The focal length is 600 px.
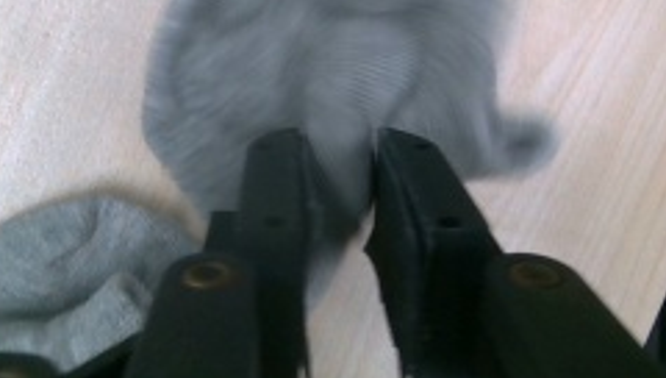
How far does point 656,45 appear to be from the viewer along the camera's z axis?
18.2cm

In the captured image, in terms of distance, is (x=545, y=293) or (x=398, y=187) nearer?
(x=545, y=293)

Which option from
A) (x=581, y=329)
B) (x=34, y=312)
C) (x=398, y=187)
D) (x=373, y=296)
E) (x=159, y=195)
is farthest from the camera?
(x=373, y=296)

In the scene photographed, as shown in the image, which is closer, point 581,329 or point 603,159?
point 581,329

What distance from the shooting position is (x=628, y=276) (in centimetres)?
19.2

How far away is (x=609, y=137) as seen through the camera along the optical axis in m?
0.182

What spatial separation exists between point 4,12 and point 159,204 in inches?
2.31

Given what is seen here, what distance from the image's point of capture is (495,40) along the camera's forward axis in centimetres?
16.7

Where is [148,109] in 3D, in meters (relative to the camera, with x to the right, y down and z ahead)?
(-0.045, -0.019, 0.142)

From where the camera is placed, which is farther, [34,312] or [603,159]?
[603,159]

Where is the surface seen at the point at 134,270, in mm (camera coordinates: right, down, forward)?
(-45, 19, 135)

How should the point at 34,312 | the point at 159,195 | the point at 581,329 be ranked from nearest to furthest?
1. the point at 581,329
2. the point at 34,312
3. the point at 159,195

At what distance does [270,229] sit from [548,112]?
0.394 ft

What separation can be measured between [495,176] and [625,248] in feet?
0.164

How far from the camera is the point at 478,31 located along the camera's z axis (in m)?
0.161

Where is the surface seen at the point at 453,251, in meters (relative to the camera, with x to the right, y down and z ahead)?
(0.015, 0.008, 0.079)

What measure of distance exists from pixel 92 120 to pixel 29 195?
2.4 centimetres

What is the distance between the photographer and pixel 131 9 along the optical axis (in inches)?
5.55

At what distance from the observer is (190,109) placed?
0.138m

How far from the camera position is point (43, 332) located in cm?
11.6

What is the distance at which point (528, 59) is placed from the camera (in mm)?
171

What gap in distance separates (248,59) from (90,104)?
0.041 meters

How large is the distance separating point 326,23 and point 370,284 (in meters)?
0.073
